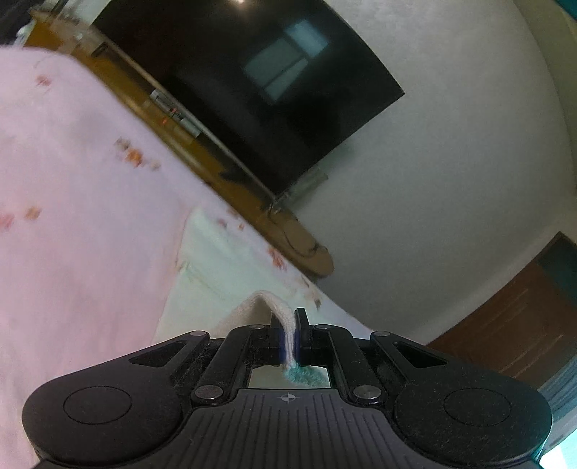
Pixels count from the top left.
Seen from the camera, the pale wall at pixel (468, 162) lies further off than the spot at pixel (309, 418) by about 1.176 metres.
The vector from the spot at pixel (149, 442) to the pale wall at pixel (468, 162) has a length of 1.674 metres.
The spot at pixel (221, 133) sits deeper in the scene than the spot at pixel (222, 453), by 0.867 metres.
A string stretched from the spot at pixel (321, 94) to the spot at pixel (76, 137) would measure 0.824 metres.
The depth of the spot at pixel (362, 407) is 0.057 metres.
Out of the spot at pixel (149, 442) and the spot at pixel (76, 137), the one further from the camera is the spot at pixel (76, 137).
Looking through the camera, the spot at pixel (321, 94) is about 0.852 metres away.
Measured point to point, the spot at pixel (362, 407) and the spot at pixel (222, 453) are 0.035 metres apart.
